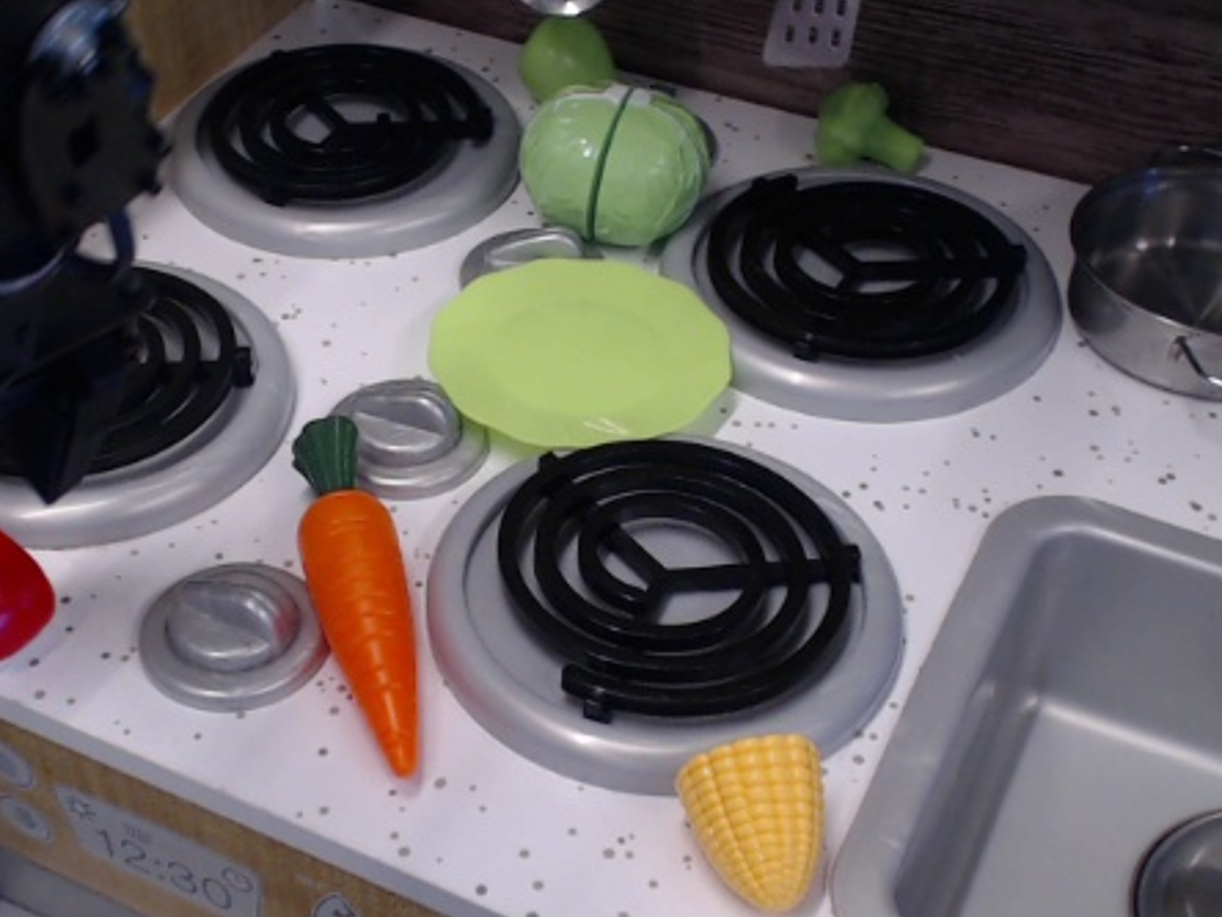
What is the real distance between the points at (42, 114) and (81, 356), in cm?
11.9
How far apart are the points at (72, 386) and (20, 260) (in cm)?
6.7
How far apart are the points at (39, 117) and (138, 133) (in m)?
0.04
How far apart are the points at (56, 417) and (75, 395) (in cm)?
1.8
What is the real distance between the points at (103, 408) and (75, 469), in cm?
2.7
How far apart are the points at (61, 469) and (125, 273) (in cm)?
5.8
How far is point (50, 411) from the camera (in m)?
0.43
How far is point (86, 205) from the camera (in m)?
0.34
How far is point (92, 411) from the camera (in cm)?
42.2
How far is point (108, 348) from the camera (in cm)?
41.9
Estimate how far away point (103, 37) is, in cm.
30.3
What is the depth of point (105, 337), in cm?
41.6
